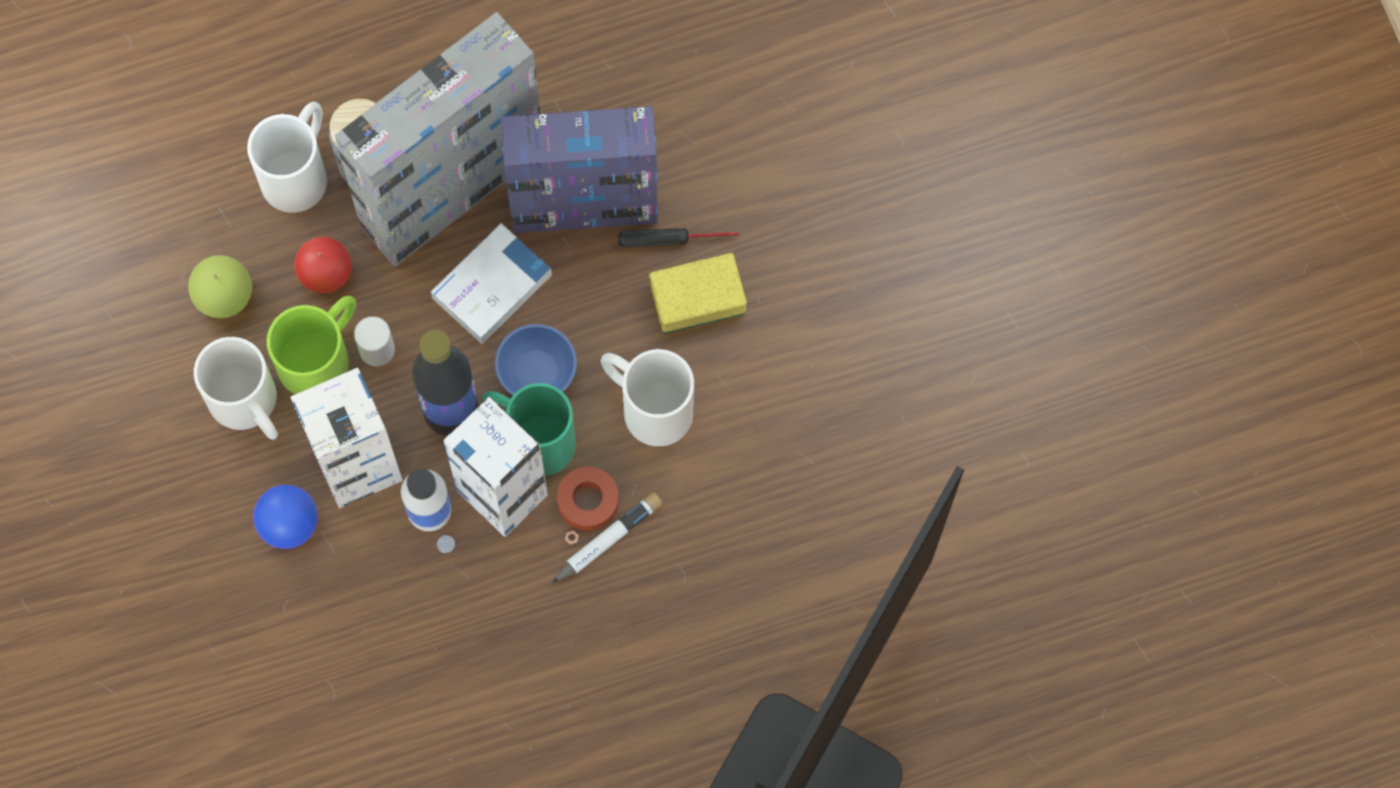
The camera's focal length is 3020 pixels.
> I need to know if the spot at 1034,292 is closer than 5 meters to the camera.
a: Yes
b: No
a: Yes
> camera to the box seen at 347,437 distance pls
a: 11.33 meters
b: 5.84 meters
c: 3.01 meters
d: 21.97 meters
c: 3.01 meters
> How far does the cylinder seen at 374,341 lie from the point of view of this shot?
a: 6.90 meters
b: 3.20 meters
b: 3.20 meters
> how far away is the spot at 307,312 from the camera in this shot
a: 5.97 meters
b: 20.90 meters
c: 11.17 meters
d: 3.19 meters
d: 3.19 meters
> I want to know how far the mug seen at 309,345 is from the camera.
a: 3.25 meters
b: 1.65 meters
c: 4.57 meters
d: 2.31 meters
a: 3.25 meters
> The coin seen at 446,544 to the spot at 735,334, how far?
a: 0.39 meters
b: 0.62 meters
a: 0.39 meters
> Checking: how far is the spot at 735,334 from my camera right now?
a: 5.33 meters
b: 8.71 meters
c: 3.26 meters
c: 3.26 meters
